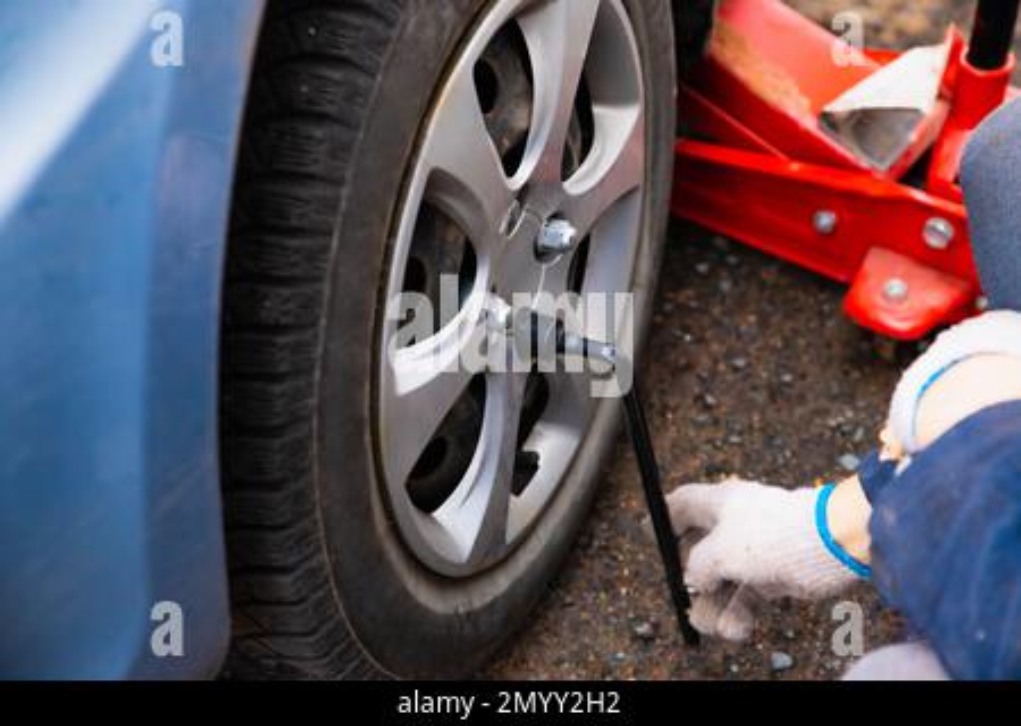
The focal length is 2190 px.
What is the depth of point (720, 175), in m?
1.853
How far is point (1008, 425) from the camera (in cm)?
109.8
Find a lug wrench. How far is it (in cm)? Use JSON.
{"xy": [643, 463], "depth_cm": 151.8}
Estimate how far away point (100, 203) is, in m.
1.152
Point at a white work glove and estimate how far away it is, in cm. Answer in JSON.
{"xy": [752, 552], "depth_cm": 138.8}
